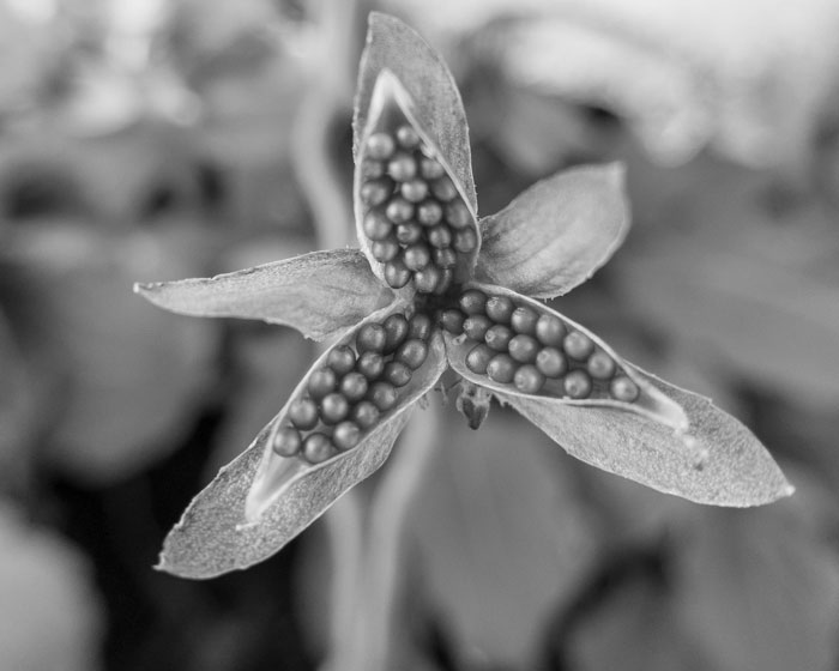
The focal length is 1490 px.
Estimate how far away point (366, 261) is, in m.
0.070
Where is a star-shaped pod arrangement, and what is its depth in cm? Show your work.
Location: (444, 325)
Endpoints: (146, 296), (736, 421)
Size in pixels = √((736 - 146)² + (421 - 296)²) = 603 px
Real size ≈ 2.7 cm
Distance from the camera = focal length × real size / size in pixels = 1490 × 2.7 / 603 = 6.7 cm
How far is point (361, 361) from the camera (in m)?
0.067
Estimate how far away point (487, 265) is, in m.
0.073
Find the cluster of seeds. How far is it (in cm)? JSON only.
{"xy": [533, 351], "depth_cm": 6.7}
